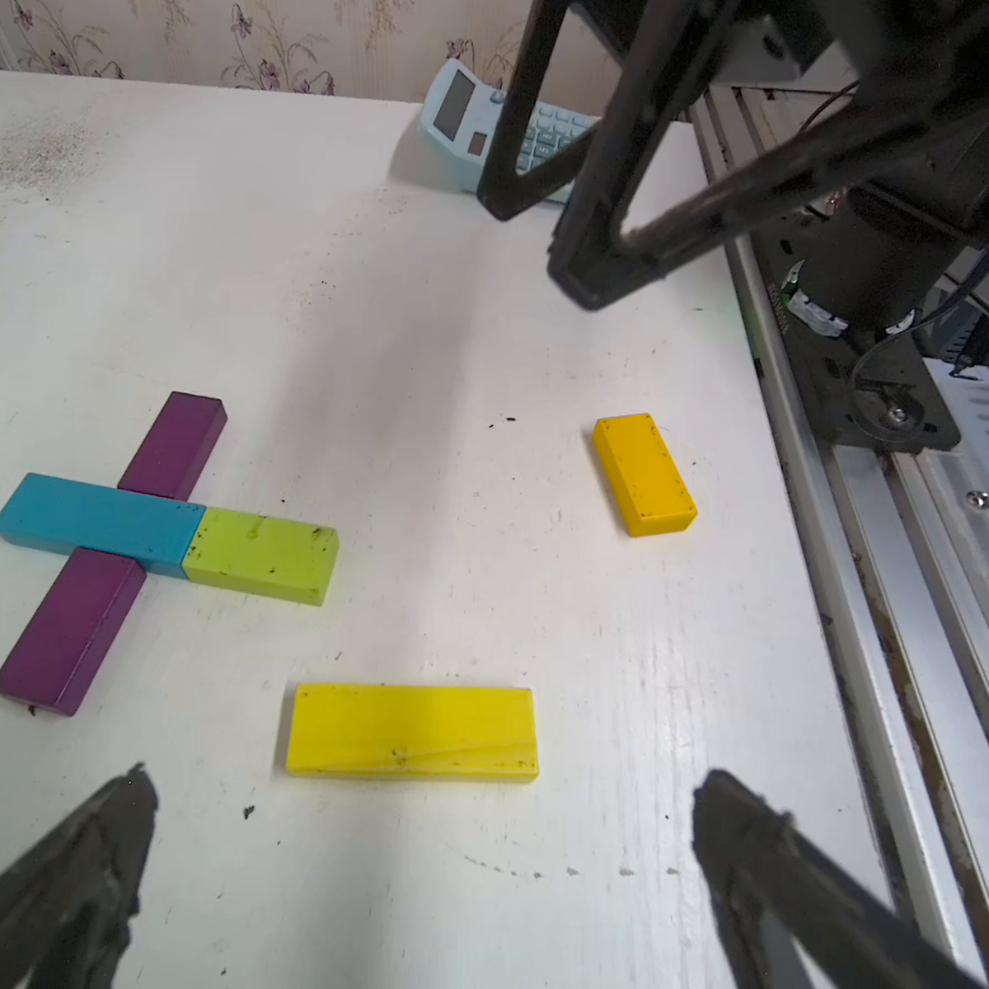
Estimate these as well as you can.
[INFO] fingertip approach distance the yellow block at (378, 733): 81 mm.
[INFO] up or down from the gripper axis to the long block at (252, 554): Down.
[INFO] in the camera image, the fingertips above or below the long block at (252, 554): Below.
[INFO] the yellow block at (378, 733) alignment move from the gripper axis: 16 mm left, then 79 mm down.
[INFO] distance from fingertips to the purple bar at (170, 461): 220 mm.
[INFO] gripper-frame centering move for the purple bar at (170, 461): 122 mm left, then 23 mm down.
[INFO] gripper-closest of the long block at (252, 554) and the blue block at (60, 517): The long block.
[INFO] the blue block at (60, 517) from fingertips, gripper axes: 162 mm left, then 35 mm down, then 154 mm forward.
